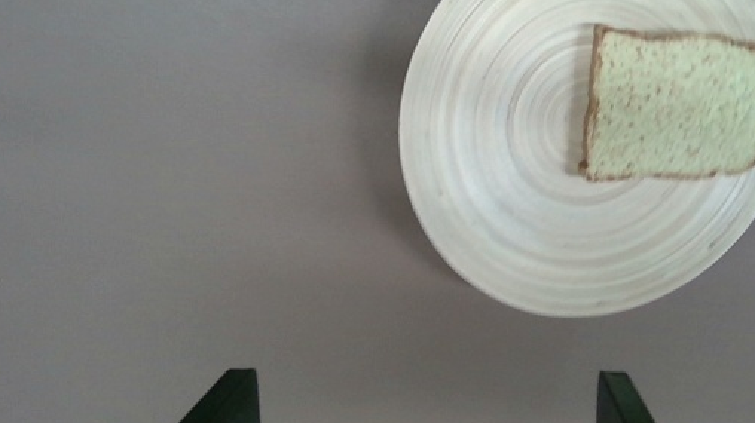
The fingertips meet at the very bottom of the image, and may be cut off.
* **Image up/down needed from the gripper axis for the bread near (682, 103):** up
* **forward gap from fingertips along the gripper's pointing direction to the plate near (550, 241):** 29.8 cm
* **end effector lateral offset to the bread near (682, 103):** right: 17.3 cm
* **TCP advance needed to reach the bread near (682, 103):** 27.6 cm
